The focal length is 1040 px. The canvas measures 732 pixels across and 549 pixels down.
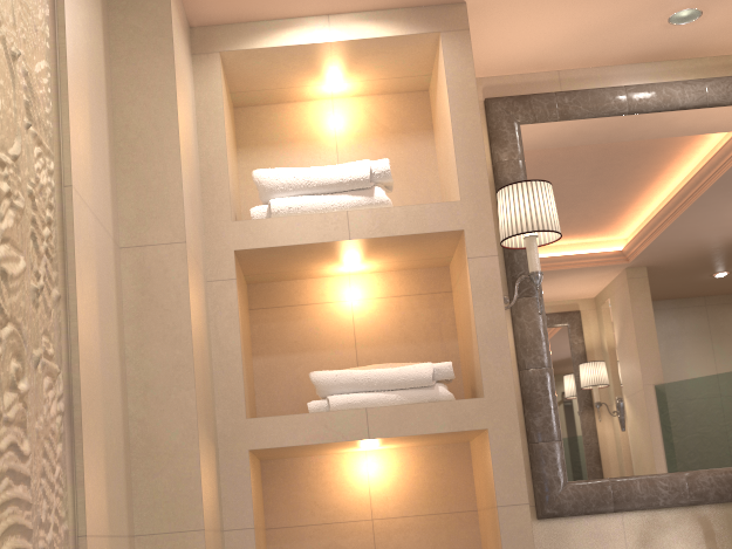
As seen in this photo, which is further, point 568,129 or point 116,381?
point 568,129

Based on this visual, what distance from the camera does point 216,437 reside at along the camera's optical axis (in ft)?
8.39

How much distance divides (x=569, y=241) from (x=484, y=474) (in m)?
0.86

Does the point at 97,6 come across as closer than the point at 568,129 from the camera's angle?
Yes

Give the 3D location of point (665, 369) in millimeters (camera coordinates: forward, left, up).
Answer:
(3147, -897, -286)

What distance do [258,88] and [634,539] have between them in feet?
5.66

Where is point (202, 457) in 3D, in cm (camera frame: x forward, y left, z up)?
(225, 36, -40)

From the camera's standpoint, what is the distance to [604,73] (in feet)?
11.2

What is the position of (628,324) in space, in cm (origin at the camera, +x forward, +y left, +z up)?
(318, -79, -15)

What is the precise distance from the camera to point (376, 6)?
2.87 m

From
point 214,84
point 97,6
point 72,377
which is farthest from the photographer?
point 214,84

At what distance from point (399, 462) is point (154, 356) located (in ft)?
3.15

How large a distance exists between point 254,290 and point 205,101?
1.92ft

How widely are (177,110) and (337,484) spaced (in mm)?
1167

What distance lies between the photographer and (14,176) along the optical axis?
1633 millimetres

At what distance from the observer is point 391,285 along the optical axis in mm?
3085

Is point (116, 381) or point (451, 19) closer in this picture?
point (116, 381)

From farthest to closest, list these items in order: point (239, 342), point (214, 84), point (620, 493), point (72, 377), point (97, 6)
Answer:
point (620, 493)
point (214, 84)
point (239, 342)
point (97, 6)
point (72, 377)

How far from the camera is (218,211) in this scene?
274cm

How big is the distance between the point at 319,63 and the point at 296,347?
82cm

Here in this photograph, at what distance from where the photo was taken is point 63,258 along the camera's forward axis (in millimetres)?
1865

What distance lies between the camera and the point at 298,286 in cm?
308

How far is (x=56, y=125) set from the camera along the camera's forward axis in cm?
193
